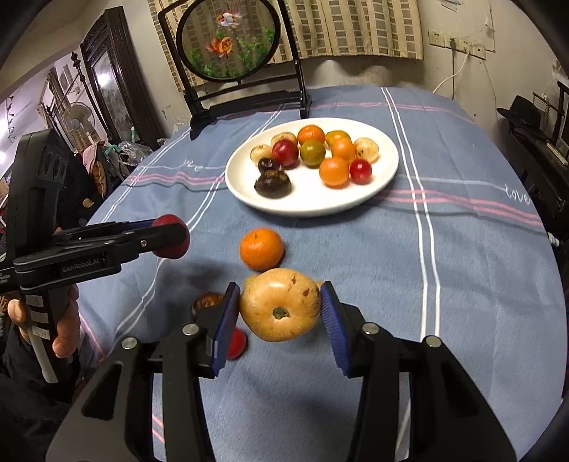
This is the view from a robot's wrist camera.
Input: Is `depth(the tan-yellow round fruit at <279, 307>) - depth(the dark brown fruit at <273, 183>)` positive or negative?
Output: negative
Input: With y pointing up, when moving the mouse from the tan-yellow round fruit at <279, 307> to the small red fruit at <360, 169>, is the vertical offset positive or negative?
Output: positive
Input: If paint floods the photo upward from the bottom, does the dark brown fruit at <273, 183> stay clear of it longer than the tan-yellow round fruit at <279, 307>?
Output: yes
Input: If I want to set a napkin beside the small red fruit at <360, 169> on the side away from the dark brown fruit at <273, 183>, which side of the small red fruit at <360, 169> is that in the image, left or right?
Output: right
